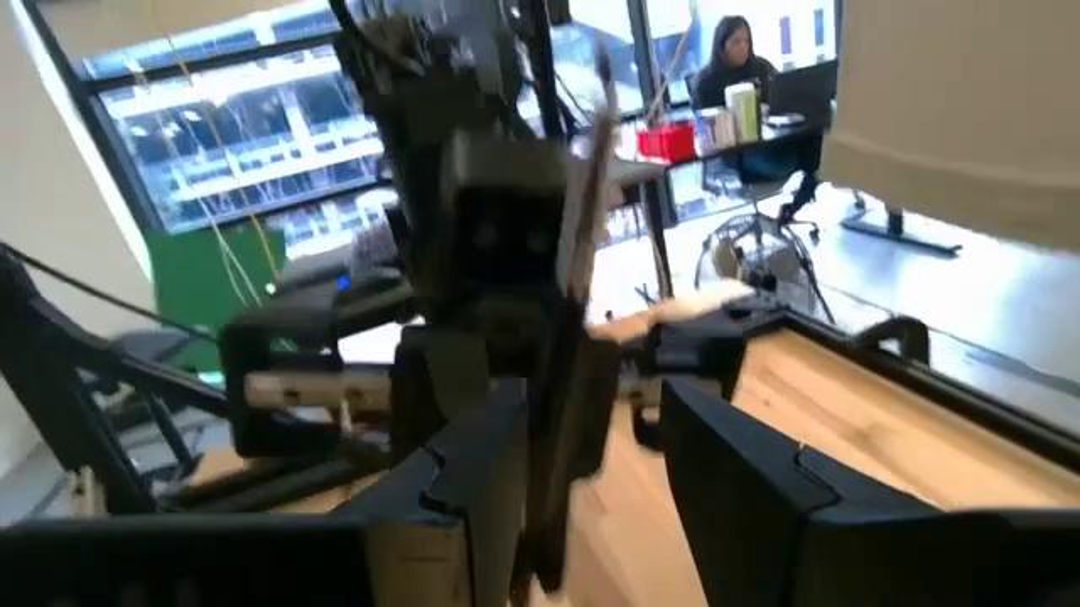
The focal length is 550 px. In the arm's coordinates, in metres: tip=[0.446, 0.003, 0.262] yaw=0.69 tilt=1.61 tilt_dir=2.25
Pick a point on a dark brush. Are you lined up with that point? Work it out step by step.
Dark brush: pixel (557, 365)
Spot straight below the gripper: below the picture
Error right in the picture ≈ -0.012 m
Error up in the picture ≈ 0.062 m
Picture right, in the arm's axes = (cos(yaw), sin(yaw)) = (cos(0.69), sin(0.69)) = (0.771, 0.637)
Picture up, in the arm's axes = (-sin(yaw), cos(yaw)) = (-0.637, 0.771)
Move = error right · picture right + error up · picture up = -0.012 · (0.771, 0.637) + 0.062 · (-0.637, 0.771) = (-0.049, 0.040) m
Goal = tip + move = (0.446, 0.003) + (-0.049, 0.040) = (0.397, 0.043) m
Length of the move = √((-0.049)² + 0.040²) = 0.063 m
Lined up (within 0.02 m)? 0.063 ≥ 0.02, so no
